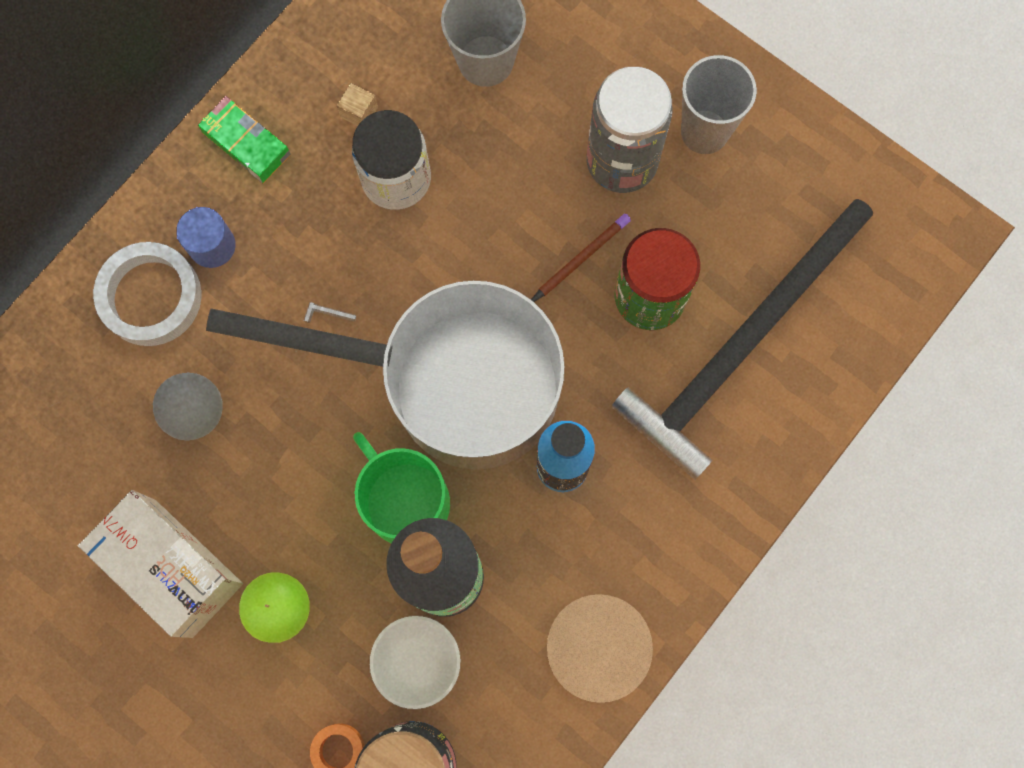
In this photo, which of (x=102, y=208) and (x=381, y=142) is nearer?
(x=381, y=142)

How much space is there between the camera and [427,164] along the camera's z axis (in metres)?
1.266

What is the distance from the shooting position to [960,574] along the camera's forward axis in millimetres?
1890

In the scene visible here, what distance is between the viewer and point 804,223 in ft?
4.269

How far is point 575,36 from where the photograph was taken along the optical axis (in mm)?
1349

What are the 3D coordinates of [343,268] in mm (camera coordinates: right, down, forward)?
(-175, -120, 1295)

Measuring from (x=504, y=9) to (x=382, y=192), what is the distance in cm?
23.3

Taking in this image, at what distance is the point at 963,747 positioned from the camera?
183.6cm

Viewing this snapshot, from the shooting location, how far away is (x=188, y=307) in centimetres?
126.2

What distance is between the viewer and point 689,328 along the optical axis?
127.8cm

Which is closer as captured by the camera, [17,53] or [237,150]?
[17,53]

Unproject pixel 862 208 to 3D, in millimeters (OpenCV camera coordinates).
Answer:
(358, -179, 1277)

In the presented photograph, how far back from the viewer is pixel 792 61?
2.073m

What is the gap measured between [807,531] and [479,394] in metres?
0.834

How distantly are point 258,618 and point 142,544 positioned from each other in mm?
127

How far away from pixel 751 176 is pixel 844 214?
105mm

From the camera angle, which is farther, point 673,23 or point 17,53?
point 673,23
